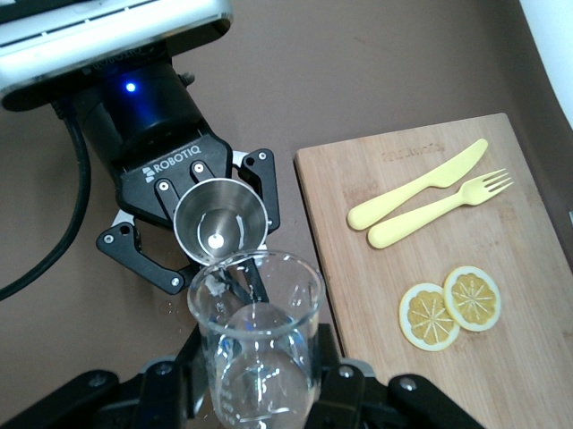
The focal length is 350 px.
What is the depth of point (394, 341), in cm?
30.3
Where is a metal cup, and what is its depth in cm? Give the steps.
Pixel: (219, 224)
Opposite edges: (174, 234), (263, 203)
Apparent size = √((263 − 174)² + (234 − 203)²) = 94 px
Physical size ≈ 4.7 cm
Distance from the camera = focal length × physical size / apparent size = 350 × 4.7 / 94 = 17.5 cm
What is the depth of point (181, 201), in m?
0.170
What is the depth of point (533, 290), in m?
0.328
